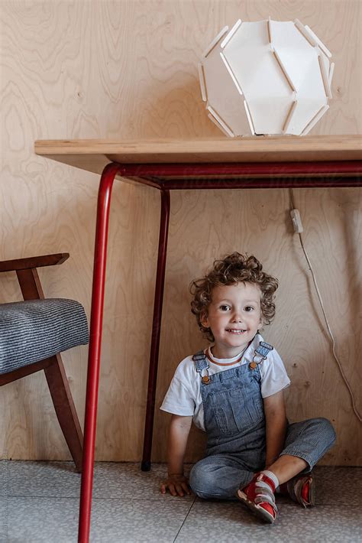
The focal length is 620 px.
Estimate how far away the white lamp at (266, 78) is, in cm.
122.9
